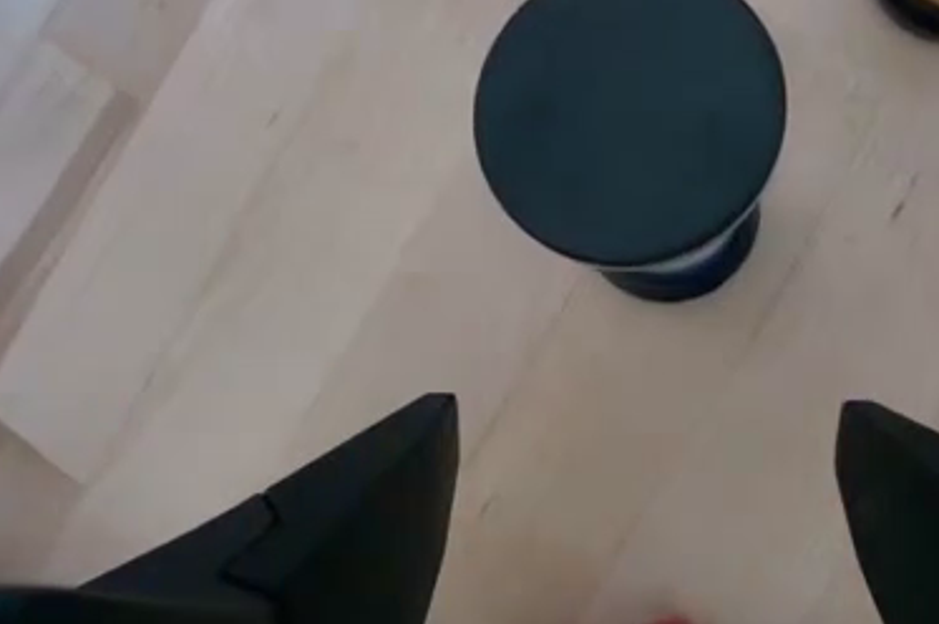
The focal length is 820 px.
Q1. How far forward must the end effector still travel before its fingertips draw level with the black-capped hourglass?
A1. Something like 24 millimeters.

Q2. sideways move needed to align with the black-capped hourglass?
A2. 1 millimeter to the left to line up with the black-capped hourglass.

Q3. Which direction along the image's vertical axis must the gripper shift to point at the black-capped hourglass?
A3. Move the hand up.

